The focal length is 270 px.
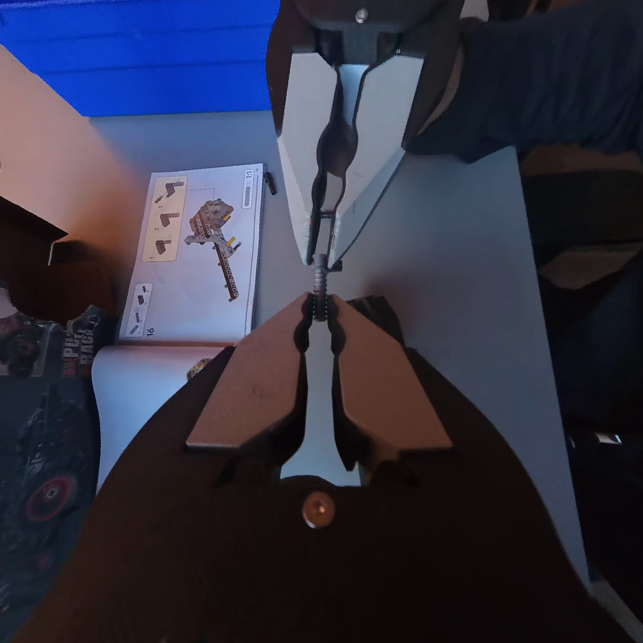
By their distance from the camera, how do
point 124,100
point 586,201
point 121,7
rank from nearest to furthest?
point 121,7
point 124,100
point 586,201

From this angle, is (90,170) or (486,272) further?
(90,170)

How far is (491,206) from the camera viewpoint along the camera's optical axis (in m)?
0.255

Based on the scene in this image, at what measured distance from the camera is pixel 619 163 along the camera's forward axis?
1.858 ft

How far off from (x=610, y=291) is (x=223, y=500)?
352 millimetres

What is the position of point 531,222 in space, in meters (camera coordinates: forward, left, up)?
(0.325, -0.253, 0.119)

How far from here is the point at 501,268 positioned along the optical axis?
0.240 metres

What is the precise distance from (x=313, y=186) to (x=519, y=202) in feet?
0.755

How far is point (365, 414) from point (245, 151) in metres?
0.321

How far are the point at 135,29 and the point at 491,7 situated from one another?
857mm

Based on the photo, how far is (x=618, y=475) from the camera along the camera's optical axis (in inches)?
8.27

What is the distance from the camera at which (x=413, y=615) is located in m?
0.039

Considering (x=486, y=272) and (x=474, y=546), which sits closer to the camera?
(x=474, y=546)

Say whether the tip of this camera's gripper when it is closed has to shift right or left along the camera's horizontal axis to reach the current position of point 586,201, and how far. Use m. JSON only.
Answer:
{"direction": "right", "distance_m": 0.320}

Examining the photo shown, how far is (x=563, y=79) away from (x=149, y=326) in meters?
0.421

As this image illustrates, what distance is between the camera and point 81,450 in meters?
0.214

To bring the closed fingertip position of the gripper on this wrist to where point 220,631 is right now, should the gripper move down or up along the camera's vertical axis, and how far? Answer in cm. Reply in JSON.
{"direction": "down", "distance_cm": 5.8}

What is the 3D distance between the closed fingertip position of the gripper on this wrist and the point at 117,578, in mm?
127

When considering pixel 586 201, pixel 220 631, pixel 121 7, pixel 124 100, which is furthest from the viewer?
pixel 586 201

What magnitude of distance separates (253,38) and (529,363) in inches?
14.27

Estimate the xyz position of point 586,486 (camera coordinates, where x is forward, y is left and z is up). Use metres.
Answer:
(0.232, -0.228, -0.142)

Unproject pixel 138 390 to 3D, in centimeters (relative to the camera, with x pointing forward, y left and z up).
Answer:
(21.5, 14.6, -5.5)

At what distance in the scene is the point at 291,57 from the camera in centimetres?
13.3

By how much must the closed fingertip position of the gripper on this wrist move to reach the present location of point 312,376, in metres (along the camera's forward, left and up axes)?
(0.080, 0.008, -0.063)

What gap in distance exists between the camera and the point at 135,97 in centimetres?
29.6

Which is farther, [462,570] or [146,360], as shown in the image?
[146,360]

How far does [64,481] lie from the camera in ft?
0.653
